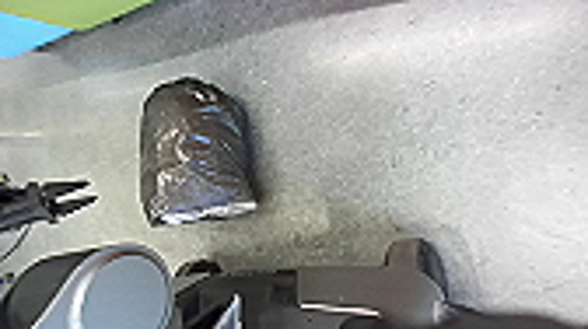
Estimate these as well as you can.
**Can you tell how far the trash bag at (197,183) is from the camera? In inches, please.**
25.4 inches

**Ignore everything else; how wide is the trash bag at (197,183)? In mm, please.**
222 millimeters

